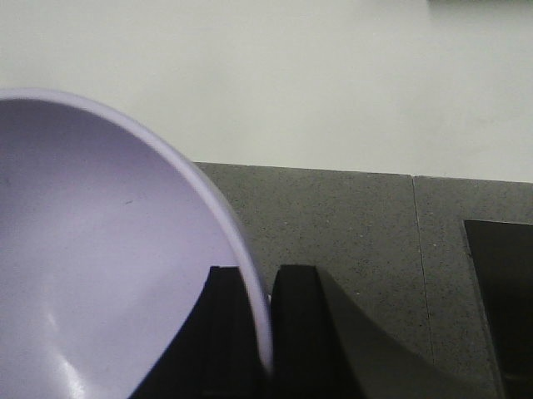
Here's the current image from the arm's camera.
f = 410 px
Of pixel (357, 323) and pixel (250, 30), pixel (250, 30) is lower.
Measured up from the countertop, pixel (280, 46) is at 21 cm.
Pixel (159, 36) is 22 cm above the countertop.
